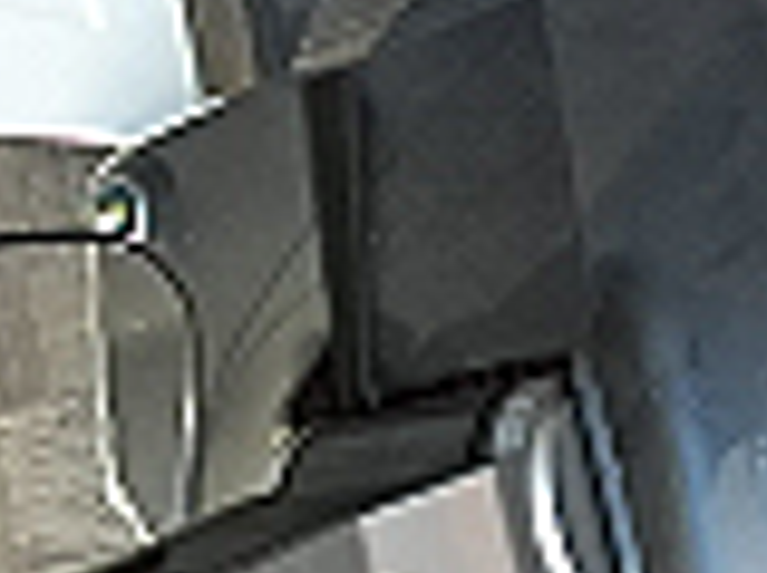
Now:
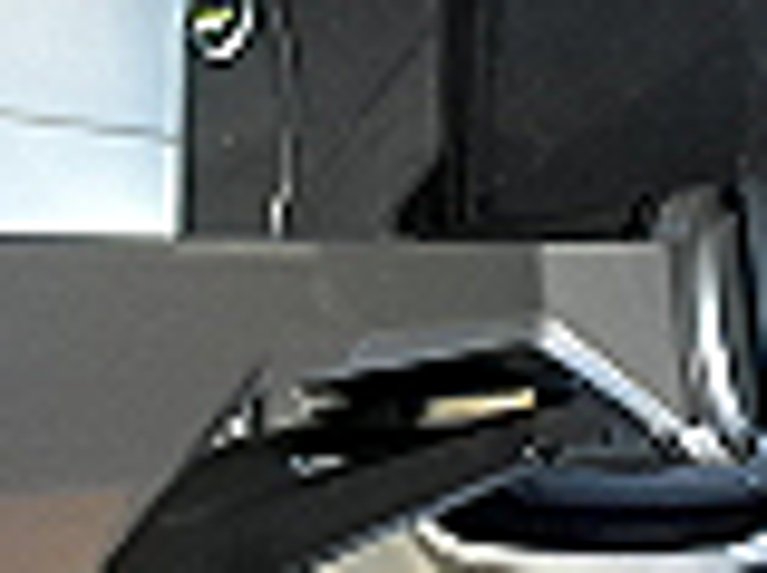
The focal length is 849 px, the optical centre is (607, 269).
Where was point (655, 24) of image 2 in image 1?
[509, 198]
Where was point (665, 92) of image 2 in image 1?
[522, 263]
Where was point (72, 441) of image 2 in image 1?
out of view
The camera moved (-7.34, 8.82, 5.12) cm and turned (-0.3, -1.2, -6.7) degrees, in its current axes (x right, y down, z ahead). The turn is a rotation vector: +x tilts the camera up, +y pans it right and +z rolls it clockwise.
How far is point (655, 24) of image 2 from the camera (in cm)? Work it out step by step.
Same point in image 1: (509, 198)
Lens distortion: small
With the camera's turn undone = (509, 198) rotated by (0.3, 1.2, 6.7) degrees = (536, 184)
Parallax in y = 184 - 24 = 160 px
Pixels from centre = 184 - 269 = -85 px
Depth = (focal length × move down - pixels from centre × move ahead) / parallax = (849 × 8.82 - (-85) × 5.12) / 160 = (7488.18 - (-435.2)) / 160 = 7923.38 / 160 = 49.5 cm
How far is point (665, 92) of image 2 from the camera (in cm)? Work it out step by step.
Same point in image 1: (522, 263)
Lens distortion: small
With the camera's turn undone = (522, 263) rotated by (0.3, 1.2, 6.7) degrees = (541, 250)
Parallax in y = 250 - 92 = 158 px
Pixels from centre = 250 - 269 = -19 px
Depth = (focal length × move down - pixels from centre × move ahead) / parallax = (849 × 8.82 - (-19) × 5.12) / 158 = (7488.18 - (-97.28)) / 158 = 7585.46 / 158 = 48.0 cm
